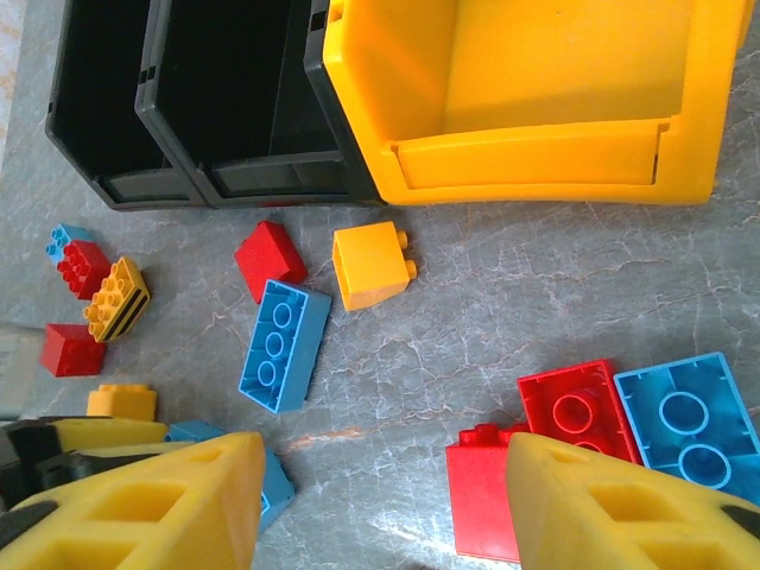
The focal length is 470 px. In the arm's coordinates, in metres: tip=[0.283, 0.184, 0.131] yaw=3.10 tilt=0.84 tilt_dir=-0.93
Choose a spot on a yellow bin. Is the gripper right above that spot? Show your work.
Yellow bin: at (534, 154)
Where the gripper would land: (531, 411)
Gap right in the image ≈ 0.012 m
Gap up in the image ≈ 0.088 m
Image right, in the arm's axes = (cos(yaw), sin(yaw)) = (cos(3.10), sin(3.10)) = (-0.999, 0.042)
Image up, in the arm's axes = (-sin(yaw), cos(yaw)) = (-0.042, -0.999)
Move = gap right × image right + gap up × image up = 0.012 × (-0.999, 0.042) + 0.088 × (-0.042, -0.999) = (-0.016, -0.087) m
Goal = tip + move = (0.283, 0.184) + (-0.016, -0.087) = (0.267, 0.097) m
Distance to move = √((-0.016)² + (-0.087)²) = 0.088 m
Lined up (within 0.02 m)? 0.088 ≥ 0.02, so no
